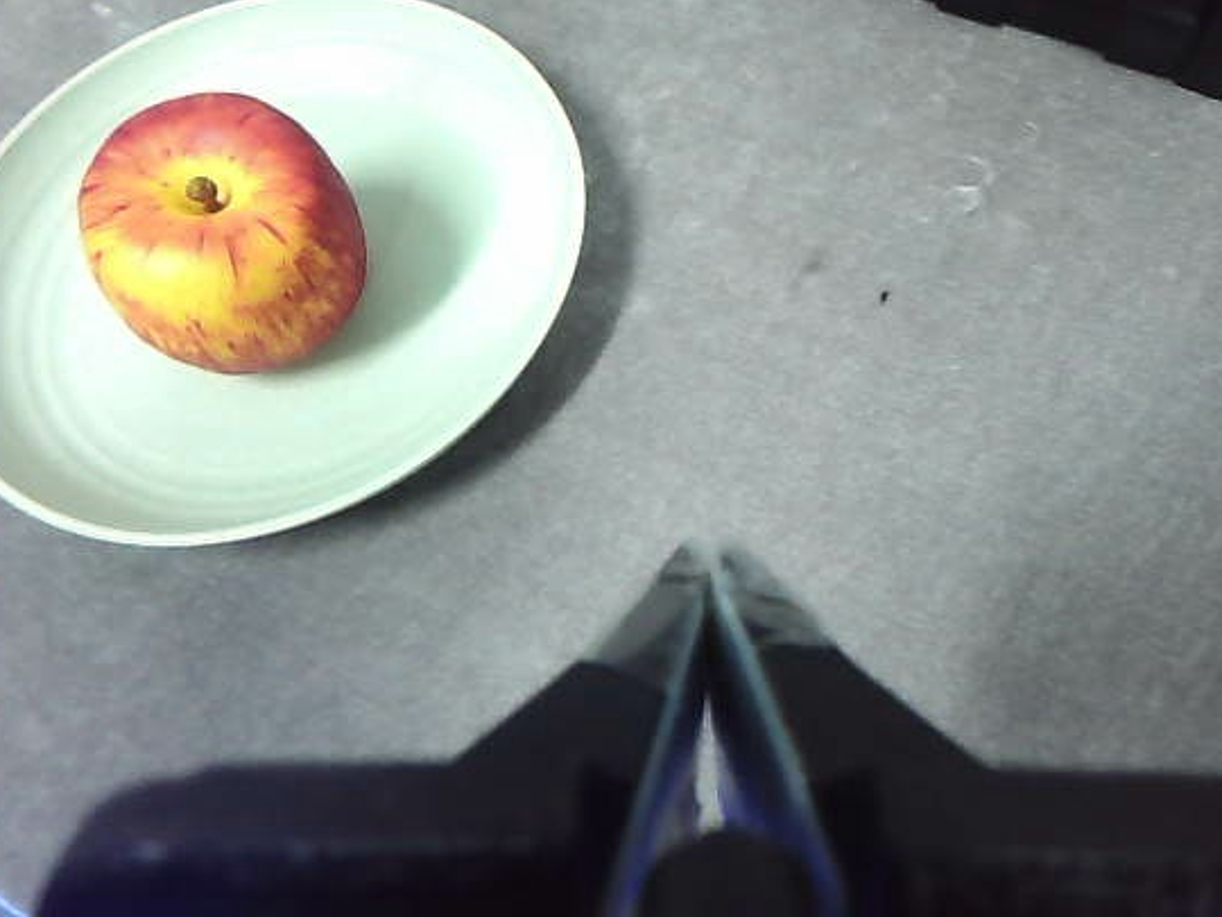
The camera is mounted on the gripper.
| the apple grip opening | 6.4 cm |
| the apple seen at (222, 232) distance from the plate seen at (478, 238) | 8.6 cm |
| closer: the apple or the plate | the apple |
